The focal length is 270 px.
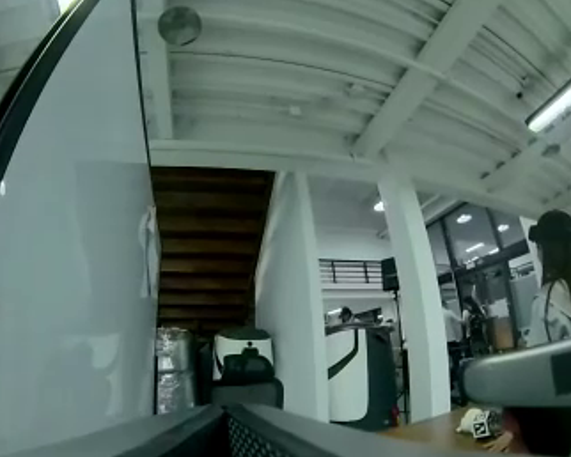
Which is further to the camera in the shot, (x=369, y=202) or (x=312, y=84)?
(x=369, y=202)

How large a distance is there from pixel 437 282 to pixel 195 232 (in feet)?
7.251

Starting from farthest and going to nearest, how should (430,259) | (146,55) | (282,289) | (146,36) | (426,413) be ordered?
1. (282,289)
2. (430,259)
3. (426,413)
4. (146,55)
5. (146,36)

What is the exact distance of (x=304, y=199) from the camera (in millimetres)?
2270

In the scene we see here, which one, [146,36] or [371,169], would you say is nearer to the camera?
[146,36]

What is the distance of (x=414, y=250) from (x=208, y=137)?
1.815 meters

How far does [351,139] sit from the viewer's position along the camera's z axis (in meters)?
2.450

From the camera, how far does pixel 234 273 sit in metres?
2.977

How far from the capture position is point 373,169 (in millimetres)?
2401

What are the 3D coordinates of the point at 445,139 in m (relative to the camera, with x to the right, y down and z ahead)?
(1.562, -0.869, 2.524)

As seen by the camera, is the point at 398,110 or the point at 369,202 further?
the point at 369,202

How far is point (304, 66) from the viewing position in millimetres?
1716

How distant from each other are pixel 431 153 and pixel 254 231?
196.9 cm

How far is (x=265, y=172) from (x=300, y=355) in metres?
1.595

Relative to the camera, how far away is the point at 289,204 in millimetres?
2421

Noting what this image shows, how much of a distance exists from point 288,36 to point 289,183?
1.199 m

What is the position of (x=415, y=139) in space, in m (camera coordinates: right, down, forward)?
(1.224, -0.833, 2.487)

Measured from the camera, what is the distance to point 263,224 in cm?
276.9

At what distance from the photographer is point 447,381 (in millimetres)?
1782

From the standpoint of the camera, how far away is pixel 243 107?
6.325 feet

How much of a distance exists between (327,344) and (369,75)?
2031 mm

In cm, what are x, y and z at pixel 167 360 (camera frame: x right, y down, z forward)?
(-98.8, 115.7, 198.7)

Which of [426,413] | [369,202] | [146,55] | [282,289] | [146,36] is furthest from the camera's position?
[369,202]
